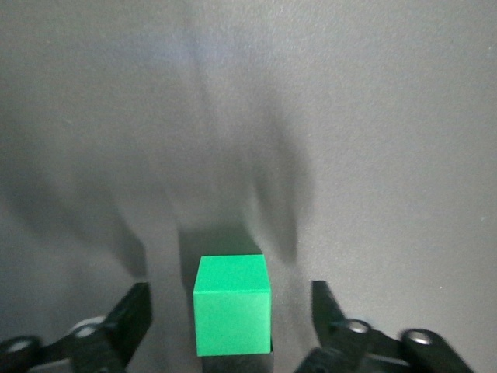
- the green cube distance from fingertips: 37 millimeters
